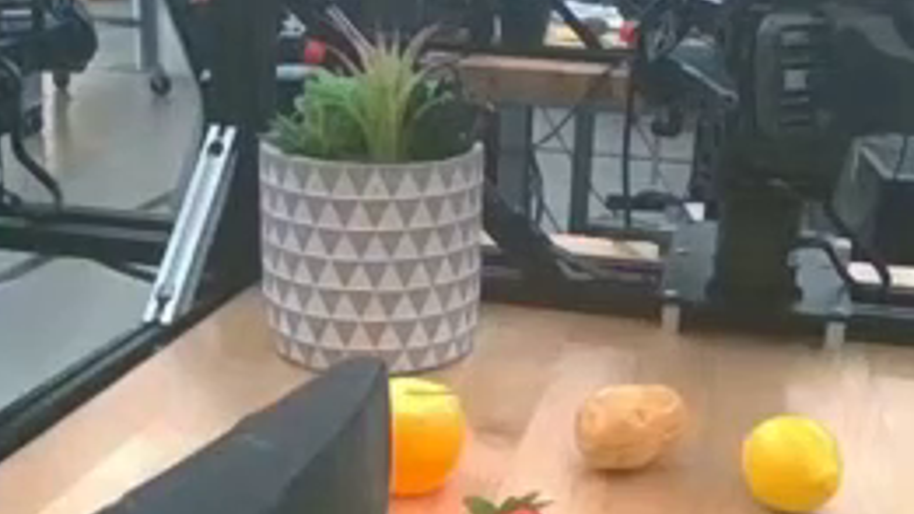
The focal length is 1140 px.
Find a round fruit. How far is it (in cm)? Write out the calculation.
Position in the image: (793, 466)
Opposite edges: (793, 417), (793, 512)
Apparent span = 512 - 417 = 95 px
True span: about 4.2 cm
Depth = focal length * true span / apparent span = 1140 * 4.2 / 95 = 50.4 cm
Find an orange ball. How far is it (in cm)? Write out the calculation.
Position in the image: (428, 410)
Opposite edges: (427, 382), (427, 491)
Apparent span = 491 - 382 = 109 px
True span: about 4.9 cm
Depth = focal length * true span / apparent span = 1140 * 4.9 / 109 = 51.2 cm
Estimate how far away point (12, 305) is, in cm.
311.4
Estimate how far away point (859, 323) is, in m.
0.75
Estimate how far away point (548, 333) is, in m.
0.74
